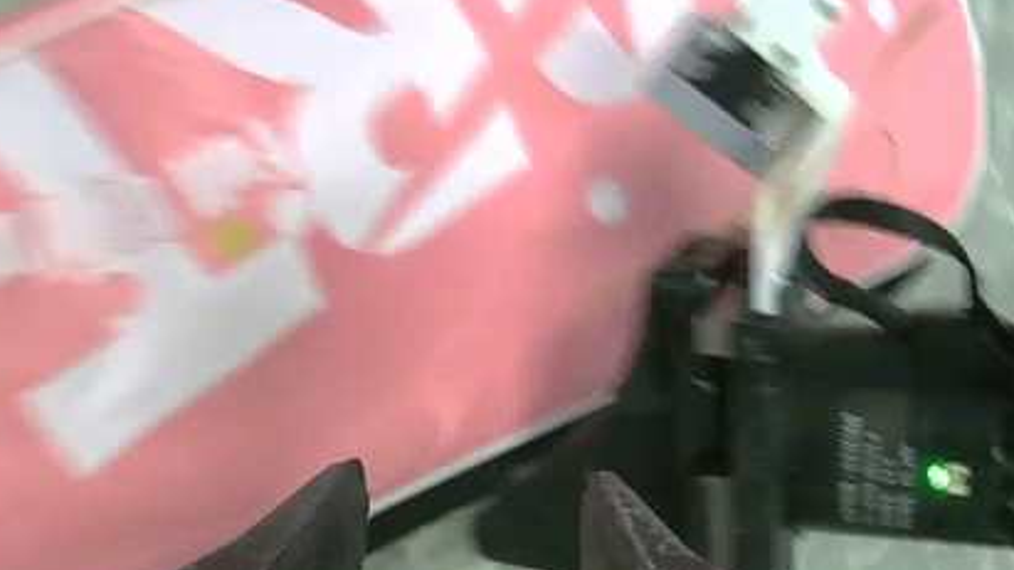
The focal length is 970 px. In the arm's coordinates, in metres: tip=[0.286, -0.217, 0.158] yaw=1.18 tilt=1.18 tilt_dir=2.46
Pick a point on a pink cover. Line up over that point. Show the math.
Pink cover: at (324, 188)
Going straight down, the gripper lands at: (191, 524)
Error right in the picture: about 0.028 m
Error up in the picture: about 0.101 m
Picture right, in the arm's axes = (cos(yaw), sin(yaw)) = (cos(1.18), sin(1.18)) = (0.381, 0.925)
Picture up, in the arm's axes = (-sin(yaw), cos(yaw)) = (-0.925, 0.381)
Move = error right * picture right + error up * picture up = 0.028 * (0.381, 0.925) + 0.101 * (-0.925, 0.381) = (-0.083, 0.064) m
Goal = tip + move = (0.286, -0.217) + (-0.083, 0.064) = (0.203, -0.153) m
Distance to move = sqrt((-0.083)^2 + 0.064^2) = 0.105 m
Already lined up (within 0.02 m)? 0.105 >= 0.02, so no
